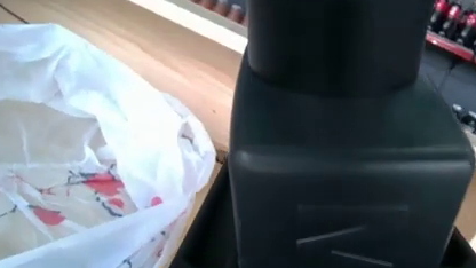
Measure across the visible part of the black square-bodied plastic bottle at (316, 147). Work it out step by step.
True size ≈ 3.6 cm
Edge pixels: (230, 147), (470, 147)
Size in the image = 470 - 230 = 240 px
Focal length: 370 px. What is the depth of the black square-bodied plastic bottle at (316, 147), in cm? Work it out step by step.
Depth = focal length * true size / size in the image = 370 * 3.6 / 240 = 5.5 cm
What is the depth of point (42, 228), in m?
0.306
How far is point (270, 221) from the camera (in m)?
0.060
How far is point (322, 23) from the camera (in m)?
0.057
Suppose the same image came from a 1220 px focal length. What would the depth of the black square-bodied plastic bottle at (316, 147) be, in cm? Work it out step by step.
Depth = focal length * true size / size in the image = 1220 * 3.6 / 240 = 18.3 cm
